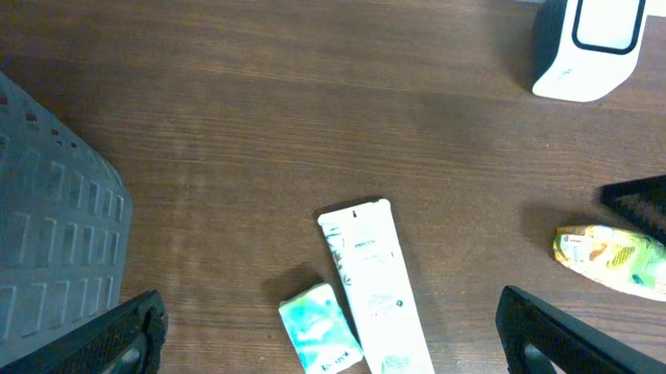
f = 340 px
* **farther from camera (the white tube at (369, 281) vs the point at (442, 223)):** point at (442, 223)
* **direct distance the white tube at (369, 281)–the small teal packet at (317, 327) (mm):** 64
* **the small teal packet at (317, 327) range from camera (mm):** 305
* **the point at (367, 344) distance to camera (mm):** 309
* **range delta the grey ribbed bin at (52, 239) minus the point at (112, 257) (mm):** -95
